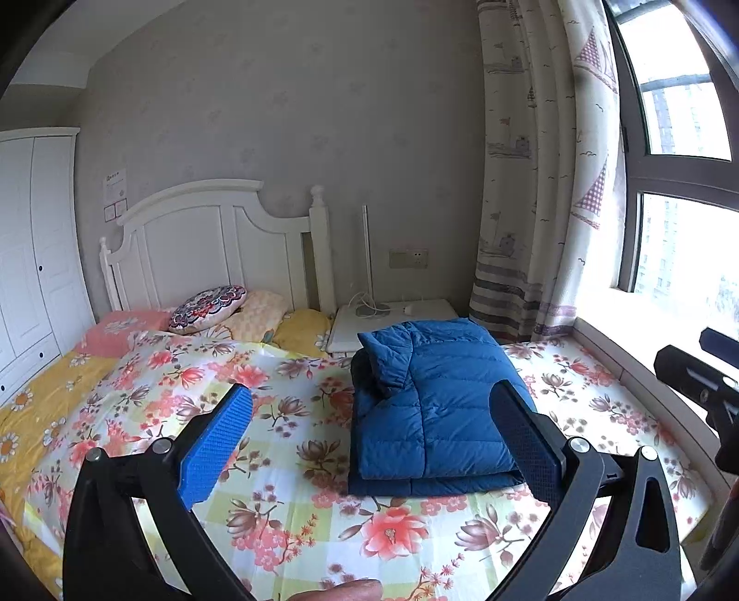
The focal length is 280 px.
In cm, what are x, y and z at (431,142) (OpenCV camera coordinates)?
(26.4, -72.1, 109.6)

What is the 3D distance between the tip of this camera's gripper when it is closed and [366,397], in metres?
0.276

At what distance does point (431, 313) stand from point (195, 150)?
1.419 meters

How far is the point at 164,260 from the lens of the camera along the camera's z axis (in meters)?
1.251

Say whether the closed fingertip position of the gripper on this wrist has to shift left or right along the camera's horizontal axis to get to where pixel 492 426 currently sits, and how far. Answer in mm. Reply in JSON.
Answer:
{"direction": "right", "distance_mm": 144}

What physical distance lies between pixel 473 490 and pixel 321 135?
132.1cm

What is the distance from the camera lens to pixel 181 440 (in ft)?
0.229

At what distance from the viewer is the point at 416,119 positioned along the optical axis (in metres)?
1.057

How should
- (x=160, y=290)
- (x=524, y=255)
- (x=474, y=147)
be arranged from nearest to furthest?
(x=524, y=255)
(x=474, y=147)
(x=160, y=290)

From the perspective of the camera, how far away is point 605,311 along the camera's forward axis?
2.064 ft

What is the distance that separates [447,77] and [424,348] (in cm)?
125.1

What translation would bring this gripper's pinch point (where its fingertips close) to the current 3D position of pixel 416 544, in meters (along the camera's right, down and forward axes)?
(0.052, 0.242, 0.111)

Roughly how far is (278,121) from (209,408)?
1.213m

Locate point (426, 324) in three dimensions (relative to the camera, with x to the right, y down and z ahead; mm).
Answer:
(100, 34, 517)

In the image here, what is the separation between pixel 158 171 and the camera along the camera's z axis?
110.4cm

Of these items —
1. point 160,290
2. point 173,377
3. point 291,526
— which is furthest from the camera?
point 160,290

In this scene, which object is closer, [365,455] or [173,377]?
[365,455]

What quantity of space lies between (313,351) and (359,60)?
1297 mm

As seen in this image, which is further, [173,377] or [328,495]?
[173,377]

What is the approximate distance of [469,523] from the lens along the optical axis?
259mm

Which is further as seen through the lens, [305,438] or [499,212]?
[499,212]

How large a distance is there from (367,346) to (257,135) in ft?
3.914

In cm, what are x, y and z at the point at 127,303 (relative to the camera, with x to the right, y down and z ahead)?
(-157.3, -1.7, 133.6)

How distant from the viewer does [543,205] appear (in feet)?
2.291

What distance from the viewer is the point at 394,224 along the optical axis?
124.0 centimetres

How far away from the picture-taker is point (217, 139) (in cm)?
107.6

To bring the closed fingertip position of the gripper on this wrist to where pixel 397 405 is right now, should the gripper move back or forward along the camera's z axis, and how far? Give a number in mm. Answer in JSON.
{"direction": "forward", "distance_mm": 207}
